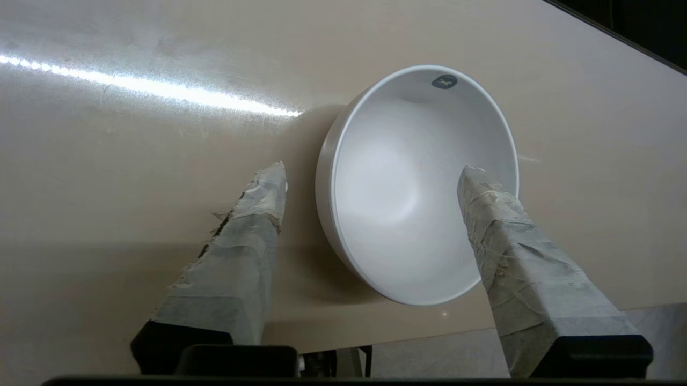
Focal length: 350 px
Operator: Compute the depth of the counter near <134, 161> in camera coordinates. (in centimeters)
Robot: approximately 16.2 centimeters
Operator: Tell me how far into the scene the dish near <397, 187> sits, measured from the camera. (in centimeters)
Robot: approximately 21.8 centimeters
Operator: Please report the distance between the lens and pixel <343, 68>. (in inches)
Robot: approximately 8.4 inches
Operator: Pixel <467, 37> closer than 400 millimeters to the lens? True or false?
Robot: true
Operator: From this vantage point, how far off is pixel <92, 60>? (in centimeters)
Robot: approximately 15.3 centimeters
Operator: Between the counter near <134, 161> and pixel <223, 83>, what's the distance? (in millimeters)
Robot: approximately 58 millimeters
